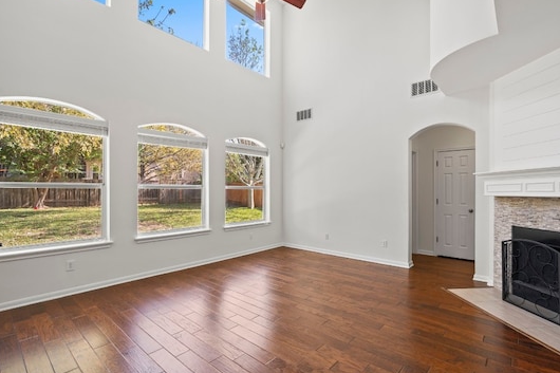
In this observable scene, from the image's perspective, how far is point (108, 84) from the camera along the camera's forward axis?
3934 mm

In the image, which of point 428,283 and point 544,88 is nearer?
point 544,88

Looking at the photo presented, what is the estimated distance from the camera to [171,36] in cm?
466

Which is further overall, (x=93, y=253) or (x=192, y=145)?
(x=192, y=145)

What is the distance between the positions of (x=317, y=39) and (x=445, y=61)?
11.2 ft

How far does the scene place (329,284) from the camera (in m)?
3.79

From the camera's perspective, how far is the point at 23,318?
289 centimetres

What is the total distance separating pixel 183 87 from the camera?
4754 mm

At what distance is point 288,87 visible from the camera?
21.0 ft

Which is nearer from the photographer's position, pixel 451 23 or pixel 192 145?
pixel 451 23

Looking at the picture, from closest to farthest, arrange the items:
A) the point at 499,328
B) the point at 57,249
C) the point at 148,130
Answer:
1. the point at 499,328
2. the point at 57,249
3. the point at 148,130

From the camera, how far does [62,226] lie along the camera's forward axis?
3680mm

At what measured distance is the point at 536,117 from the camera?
3020 mm

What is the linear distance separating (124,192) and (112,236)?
62 centimetres

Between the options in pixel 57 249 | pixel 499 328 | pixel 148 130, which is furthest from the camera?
pixel 148 130

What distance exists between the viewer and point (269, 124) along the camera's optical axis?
6209mm

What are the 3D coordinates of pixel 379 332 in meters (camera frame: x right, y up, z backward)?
(0.92, -1.34, -2.47)

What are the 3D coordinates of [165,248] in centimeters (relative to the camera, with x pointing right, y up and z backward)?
(-180, -100, -447)

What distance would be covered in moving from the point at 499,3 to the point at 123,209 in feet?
15.7

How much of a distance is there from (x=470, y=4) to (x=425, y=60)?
1.91m

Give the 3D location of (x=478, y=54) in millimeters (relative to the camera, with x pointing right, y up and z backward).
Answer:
(2088, 1384, -2891)

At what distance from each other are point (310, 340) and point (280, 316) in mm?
547

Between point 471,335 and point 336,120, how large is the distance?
4.14m
